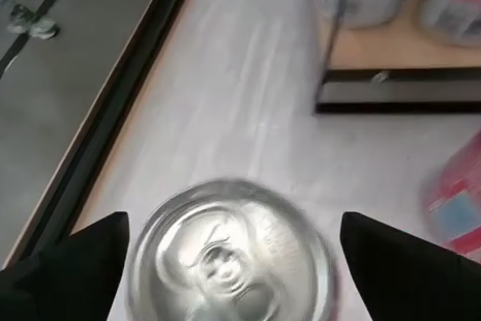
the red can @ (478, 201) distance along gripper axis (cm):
4
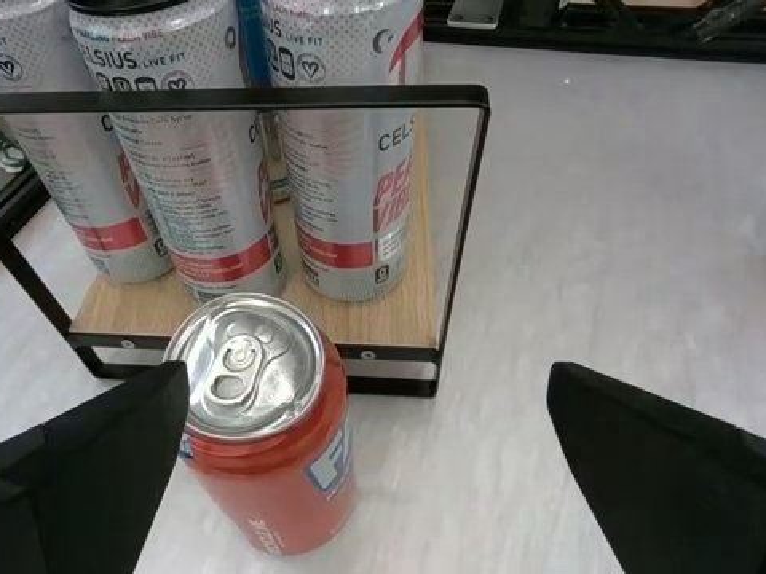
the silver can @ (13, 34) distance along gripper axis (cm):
11
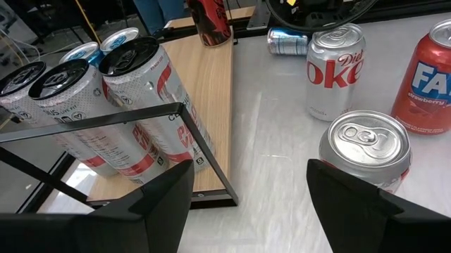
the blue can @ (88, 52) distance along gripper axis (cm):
20
